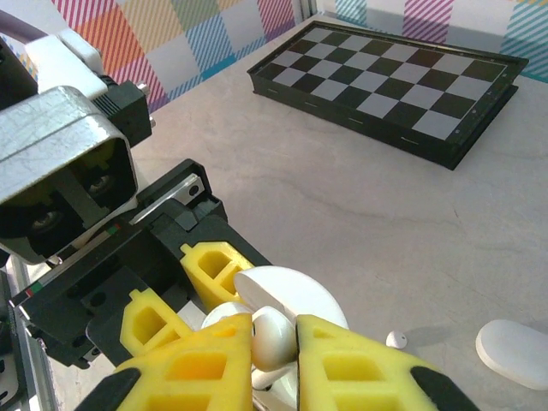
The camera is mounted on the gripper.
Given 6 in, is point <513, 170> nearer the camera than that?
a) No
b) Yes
a) No
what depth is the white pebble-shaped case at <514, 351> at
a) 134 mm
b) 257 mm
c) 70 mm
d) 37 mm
b) 257 mm
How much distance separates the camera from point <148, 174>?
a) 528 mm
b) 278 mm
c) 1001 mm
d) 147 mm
a) 528 mm
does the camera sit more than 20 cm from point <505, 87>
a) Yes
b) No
a) Yes
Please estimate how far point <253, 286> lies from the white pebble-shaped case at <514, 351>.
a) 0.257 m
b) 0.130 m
a) 0.257 m
